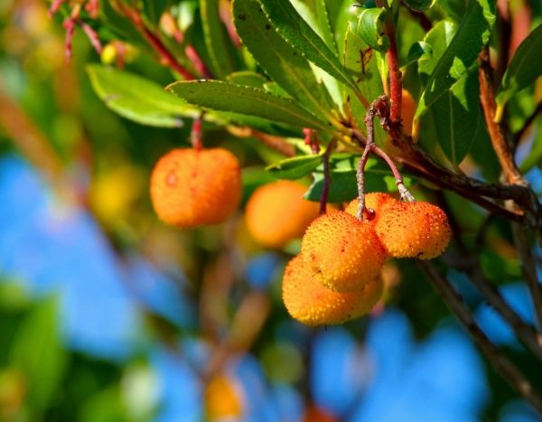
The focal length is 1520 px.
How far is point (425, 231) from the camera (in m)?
0.316
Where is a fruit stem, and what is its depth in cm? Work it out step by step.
Position in the image: (373, 148)
Edge pixels: (362, 220), (377, 98)
Apparent size = sqrt((377 - 362)^2 + (220 - 98)^2) = 123 px
True size: about 2.6 cm
Distance from the camera = focal length * true size / apparent size = 1520 * 2.6 / 123 = 32.1 cm
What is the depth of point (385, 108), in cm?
32.0
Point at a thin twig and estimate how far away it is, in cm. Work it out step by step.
Position in the image: (497, 129)
Edge pixels: (481, 60), (514, 183)
Apparent size = sqrt((514 - 481)^2 + (183 - 60)^2) = 127 px
True size: about 3.0 cm
Distance from the camera = focal length * true size / apparent size = 1520 * 3.0 / 127 = 35.9 cm
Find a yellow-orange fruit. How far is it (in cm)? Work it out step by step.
Position in the image: (323, 297)
Edge pixels: (282, 287), (372, 306)
Apparent size = sqrt((372 - 282)^2 + (306 - 287)^2) = 92 px
True size: about 2.1 cm
Distance from the camera = focal length * true size / apparent size = 1520 * 2.1 / 92 = 34.7 cm
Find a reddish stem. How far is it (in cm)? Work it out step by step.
Position in the image: (394, 76)
Edge pixels: (390, 15), (397, 126)
Apparent size = sqrt((397 - 390)^2 + (126 - 15)^2) = 111 px
True size: about 2.3 cm
Distance from the camera = focal length * true size / apparent size = 1520 * 2.3 / 111 = 31.5 cm
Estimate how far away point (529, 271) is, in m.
0.379
